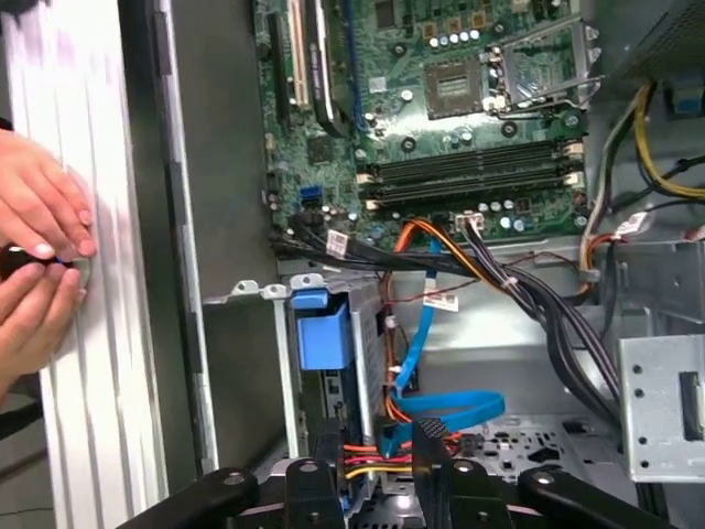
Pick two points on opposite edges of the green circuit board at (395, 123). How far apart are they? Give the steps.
Real span ~ 25.2 cm
Edges: (264, 123), (585, 123)
Span in pixels = 585 - 264 = 321 px
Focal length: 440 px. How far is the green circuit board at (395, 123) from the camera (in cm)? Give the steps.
Distance = focal length * real span / span in pixels = 440 * 25.2 / 321 = 34.5 cm
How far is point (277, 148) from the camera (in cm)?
37.2
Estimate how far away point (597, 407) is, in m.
0.218
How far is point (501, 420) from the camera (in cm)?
35.3
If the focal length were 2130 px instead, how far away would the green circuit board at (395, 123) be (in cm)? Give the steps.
Distance = focal length * real span / span in pixels = 2130 * 25.2 / 321 = 167.2 cm
